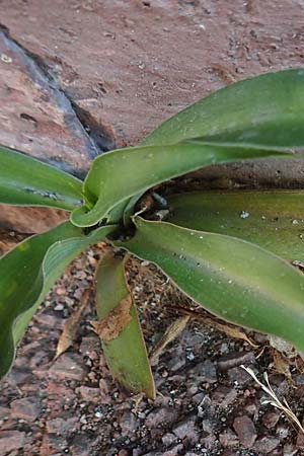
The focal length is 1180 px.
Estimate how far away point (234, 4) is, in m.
0.719
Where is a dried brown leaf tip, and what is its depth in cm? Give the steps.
Pixel: (72, 326)
Endpoints: (55, 359), (89, 290)
Size in pixels = √((89 − 55)² + (359 − 290)²) = 77 px
Actual size ≈ 5.5 cm
Distance = focal length × actual size ÷ size in pixels = 1180 × 5.5 ÷ 77 = 84.3 cm
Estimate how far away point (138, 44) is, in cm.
74.8
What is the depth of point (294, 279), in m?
0.717
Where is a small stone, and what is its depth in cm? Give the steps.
Pixel: (67, 368)
Endpoints: (51, 367), (84, 371)
Size in pixels = √((84 − 51)² + (371 − 367)²) = 33 px
Actual size ≈ 2.4 cm
Distance = focal length × actual size ÷ size in pixels = 1180 × 2.4 ÷ 33 = 85.8 cm
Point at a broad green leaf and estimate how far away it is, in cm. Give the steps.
Pixel: (146, 172)
Endpoints: (73, 211), (286, 152)
Size in pixels = √((286 − 73)² + (211 − 152)²) = 221 px
Actual size ≈ 13.5 cm
Distance = focal length × actual size ÷ size in pixels = 1180 × 13.5 ÷ 221 = 72.1 cm
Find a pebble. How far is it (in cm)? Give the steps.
Pixel: (235, 360)
Endpoints: (218, 365), (253, 356)
Size in pixels = √((253 − 218)² + (365 − 356)²) = 36 px
Actual size ≈ 2.5 cm
Distance = focal length × actual size ÷ size in pixels = 1180 × 2.5 ÷ 36 = 81.9 cm
